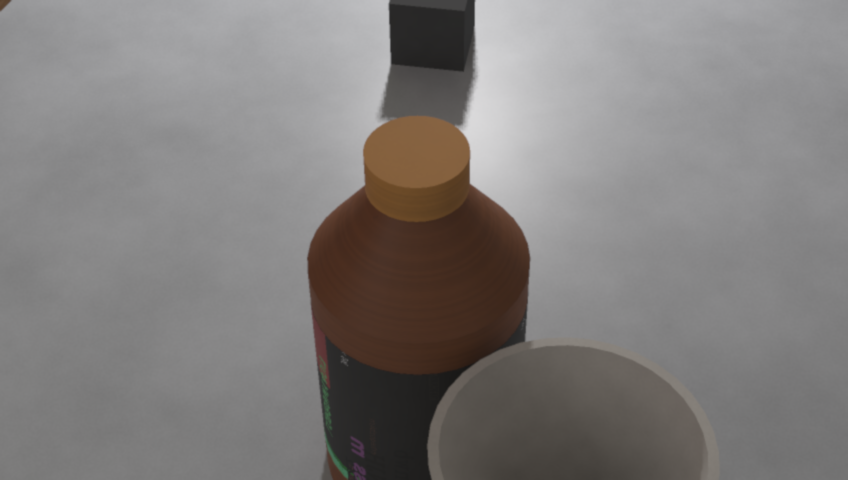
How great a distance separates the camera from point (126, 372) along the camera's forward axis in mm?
505

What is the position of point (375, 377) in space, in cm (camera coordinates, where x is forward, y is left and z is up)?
(40.0, 1.4, -4.1)

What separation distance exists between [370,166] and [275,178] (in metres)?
0.21

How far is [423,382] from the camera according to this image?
1.305 feet

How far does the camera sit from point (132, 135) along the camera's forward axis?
597 millimetres

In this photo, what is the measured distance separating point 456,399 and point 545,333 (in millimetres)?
138

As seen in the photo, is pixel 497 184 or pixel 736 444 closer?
pixel 736 444

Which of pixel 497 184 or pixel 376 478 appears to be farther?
pixel 497 184

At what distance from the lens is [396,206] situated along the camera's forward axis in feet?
1.23

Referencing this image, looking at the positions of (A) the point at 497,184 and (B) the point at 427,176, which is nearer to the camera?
(B) the point at 427,176

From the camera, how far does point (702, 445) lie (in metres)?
0.37

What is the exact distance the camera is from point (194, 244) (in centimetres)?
55.0

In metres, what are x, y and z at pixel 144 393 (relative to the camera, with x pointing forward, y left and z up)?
(0.498, 0.103, -0.057)

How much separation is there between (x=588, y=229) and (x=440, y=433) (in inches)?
7.86

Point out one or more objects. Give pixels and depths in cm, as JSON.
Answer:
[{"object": "bottle", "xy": [408, 296], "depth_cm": 38.3}]

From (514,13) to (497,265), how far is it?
0.953 feet

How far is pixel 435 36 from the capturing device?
61.4cm

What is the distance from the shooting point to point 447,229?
0.38 m
